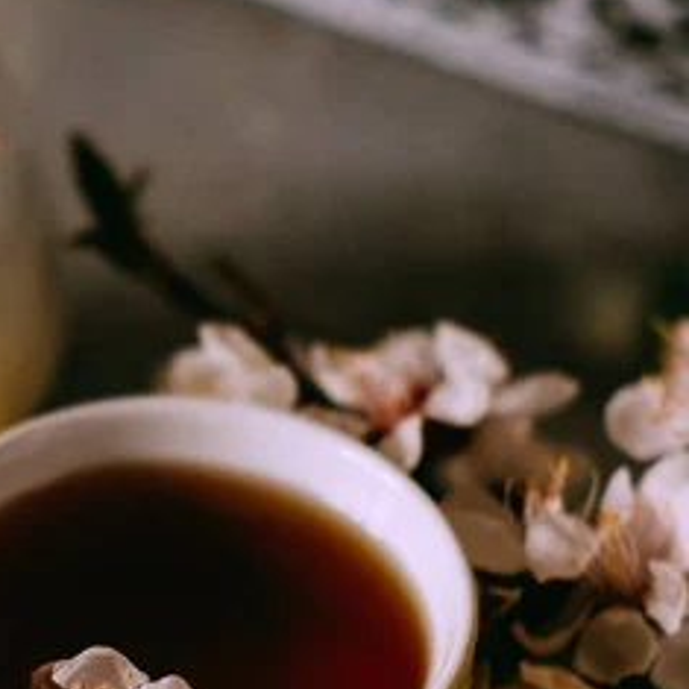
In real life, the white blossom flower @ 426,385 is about 1.9 inches long.
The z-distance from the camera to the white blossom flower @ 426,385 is 20.1 inches.
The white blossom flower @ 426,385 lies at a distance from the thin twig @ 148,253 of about 2.6 inches.
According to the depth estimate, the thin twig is 21.6 inches from the camera.
